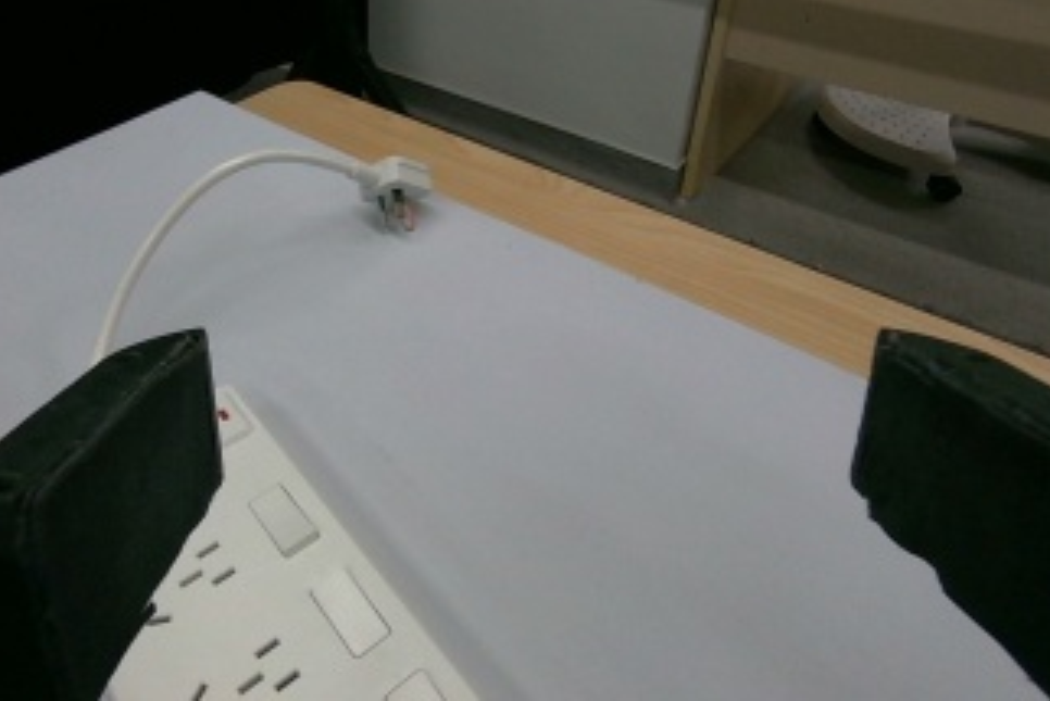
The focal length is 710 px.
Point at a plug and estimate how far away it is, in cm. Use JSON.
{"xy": [392, 180], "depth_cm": 40.9}
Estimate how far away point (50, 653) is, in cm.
6.0
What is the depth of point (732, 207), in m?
1.54
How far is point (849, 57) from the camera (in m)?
1.24
